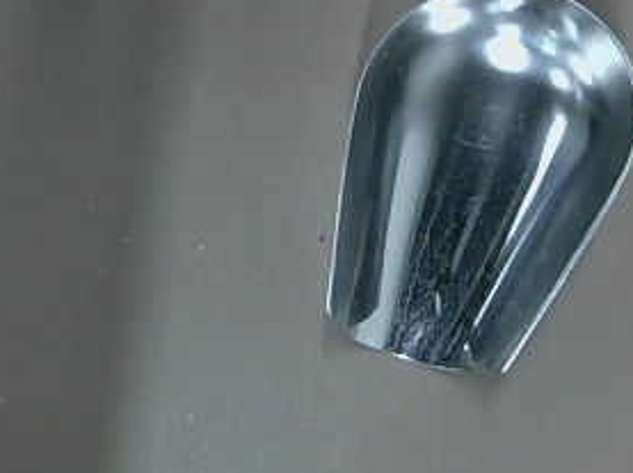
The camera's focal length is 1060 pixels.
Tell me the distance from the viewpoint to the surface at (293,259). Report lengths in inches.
That's 15.8 inches.
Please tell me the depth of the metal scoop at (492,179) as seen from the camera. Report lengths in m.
Its depth is about 0.372 meters.
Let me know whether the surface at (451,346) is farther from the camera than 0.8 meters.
no
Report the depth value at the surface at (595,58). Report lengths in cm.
Roughly 34.7 centimeters from the viewpoint.
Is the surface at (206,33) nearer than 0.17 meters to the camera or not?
no
